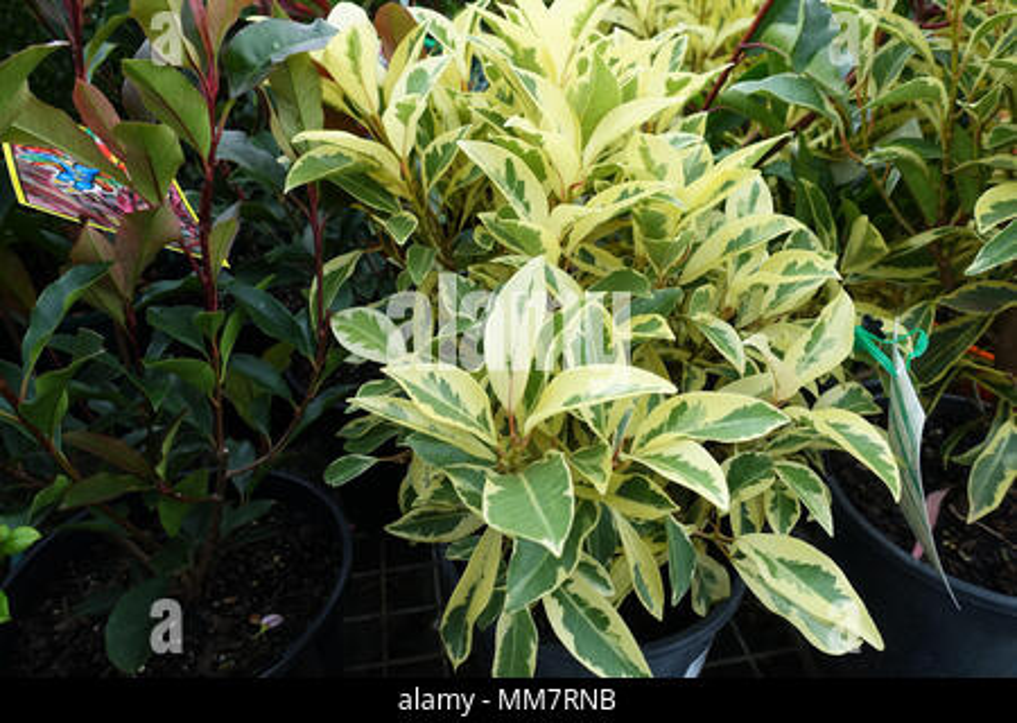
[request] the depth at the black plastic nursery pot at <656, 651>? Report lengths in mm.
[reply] 571mm
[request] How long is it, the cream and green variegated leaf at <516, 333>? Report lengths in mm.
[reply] 70mm
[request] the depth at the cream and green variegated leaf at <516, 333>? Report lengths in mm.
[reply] 440mm
